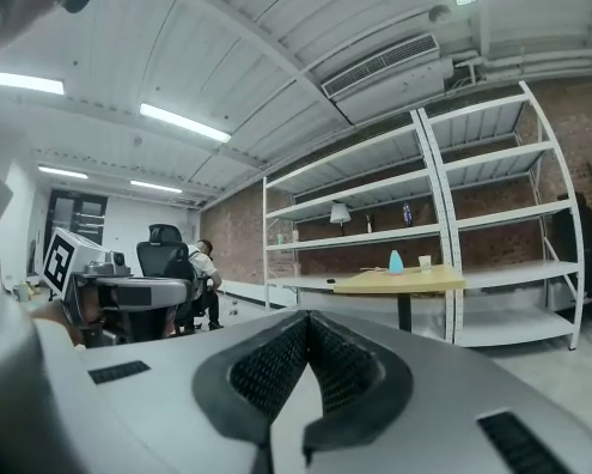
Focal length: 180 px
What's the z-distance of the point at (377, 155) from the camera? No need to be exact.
Maybe 5 feet.

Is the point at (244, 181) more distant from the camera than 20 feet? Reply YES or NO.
NO

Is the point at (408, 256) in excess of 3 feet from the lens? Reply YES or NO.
YES

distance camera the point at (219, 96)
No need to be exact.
I'd estimate 6 feet.

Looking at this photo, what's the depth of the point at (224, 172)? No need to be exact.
Looks like 13 feet.

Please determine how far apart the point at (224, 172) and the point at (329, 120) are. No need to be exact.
Straight line: 9 feet.

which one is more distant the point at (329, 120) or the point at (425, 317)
My answer is the point at (329, 120).

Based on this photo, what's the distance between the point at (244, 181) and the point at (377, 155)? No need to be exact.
Roughly 10 feet in a straight line.

